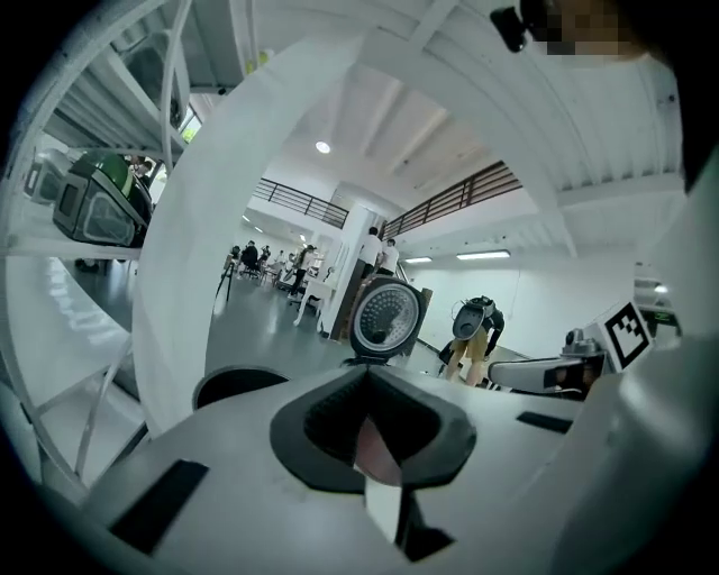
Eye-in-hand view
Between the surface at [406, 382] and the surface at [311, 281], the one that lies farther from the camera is the surface at [311, 281].
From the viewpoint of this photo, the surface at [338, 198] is 19 feet away.
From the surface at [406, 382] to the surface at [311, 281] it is 9 feet.
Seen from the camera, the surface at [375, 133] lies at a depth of 13 feet.
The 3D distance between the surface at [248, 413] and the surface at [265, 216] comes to 21 feet.
